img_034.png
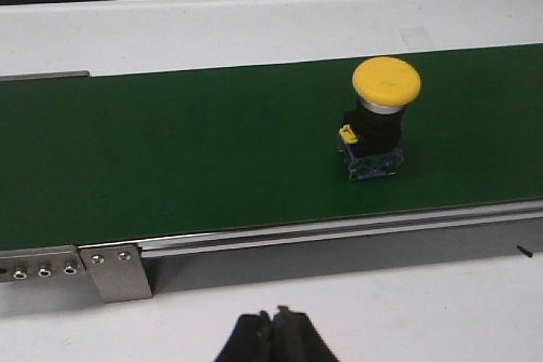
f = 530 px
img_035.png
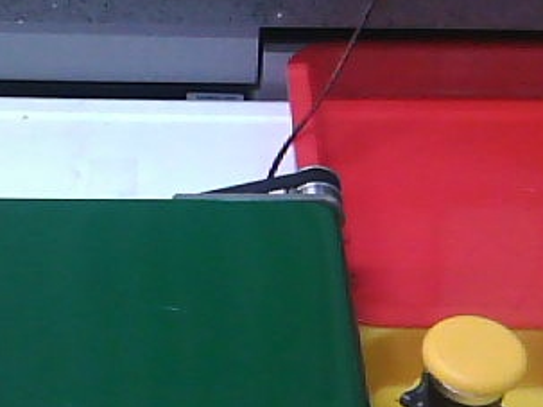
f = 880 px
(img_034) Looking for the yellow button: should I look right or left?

Right.

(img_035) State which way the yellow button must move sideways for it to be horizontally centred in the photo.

Left.

